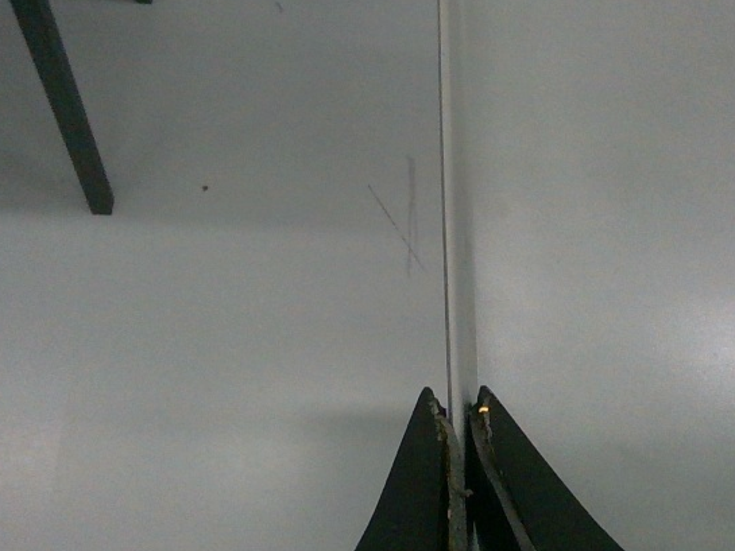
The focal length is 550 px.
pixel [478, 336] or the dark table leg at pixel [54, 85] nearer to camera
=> Pixel [478, 336].
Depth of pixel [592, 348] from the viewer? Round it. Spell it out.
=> Eleven centimetres.
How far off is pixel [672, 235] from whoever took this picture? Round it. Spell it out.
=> Twelve centimetres.
